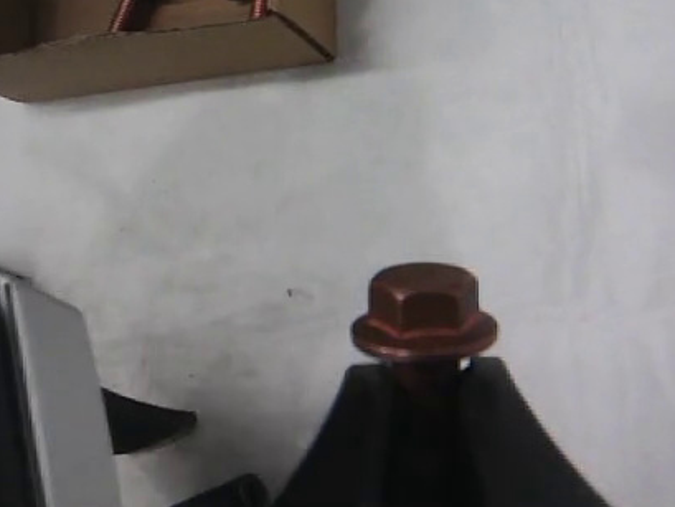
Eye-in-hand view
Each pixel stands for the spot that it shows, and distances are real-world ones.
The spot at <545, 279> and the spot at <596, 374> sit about 3.4 cm from each other.
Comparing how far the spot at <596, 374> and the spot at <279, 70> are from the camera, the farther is the spot at <279, 70>.
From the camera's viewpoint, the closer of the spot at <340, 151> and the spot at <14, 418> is the spot at <14, 418>.
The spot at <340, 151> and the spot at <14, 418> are 15.9 cm apart.
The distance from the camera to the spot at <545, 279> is 27.3 cm.
